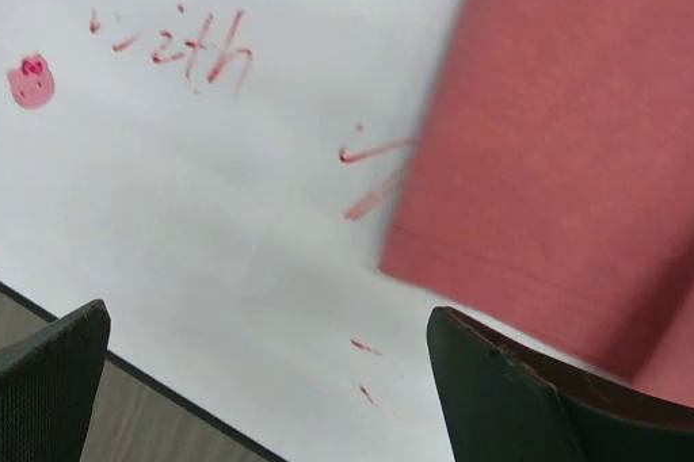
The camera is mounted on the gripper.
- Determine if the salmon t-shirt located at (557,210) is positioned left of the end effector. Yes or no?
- no
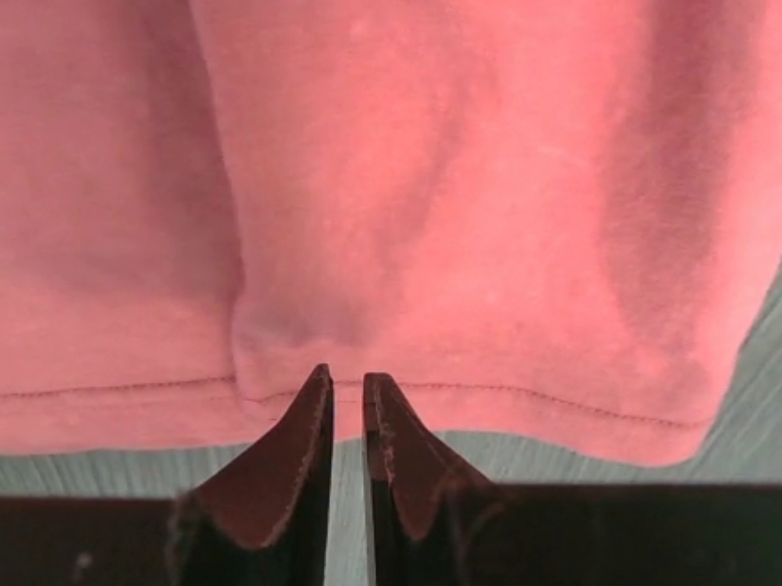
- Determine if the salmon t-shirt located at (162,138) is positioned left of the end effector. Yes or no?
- yes
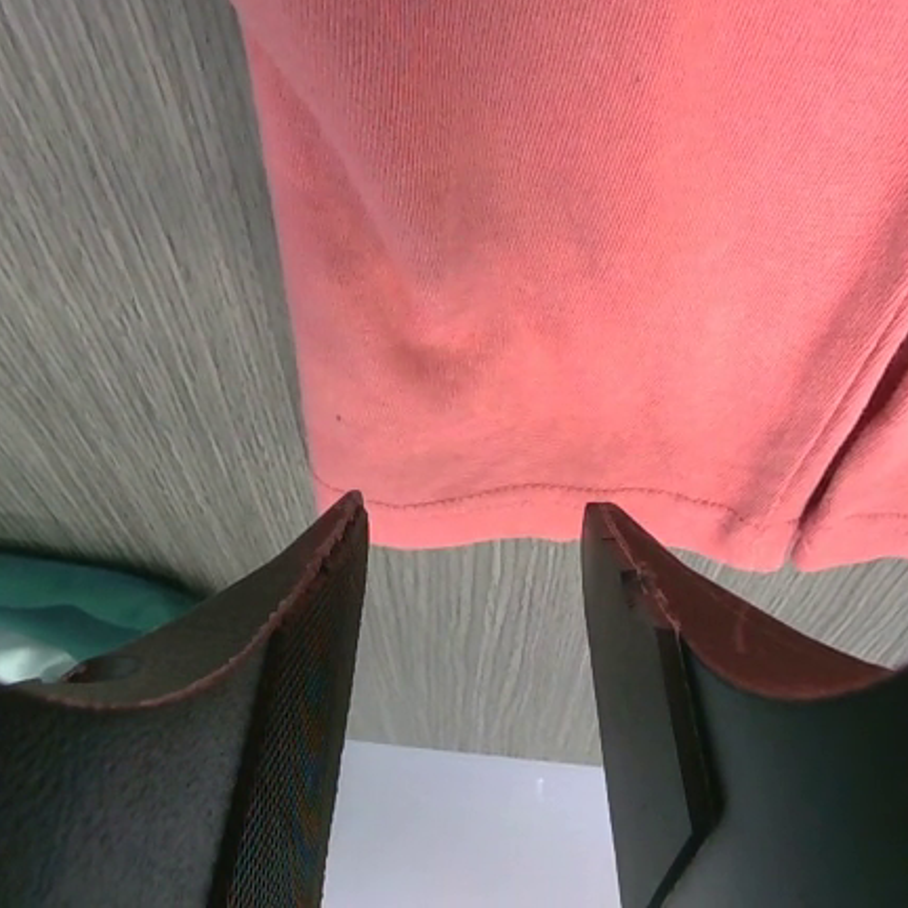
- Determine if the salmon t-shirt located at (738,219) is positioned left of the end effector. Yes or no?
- no
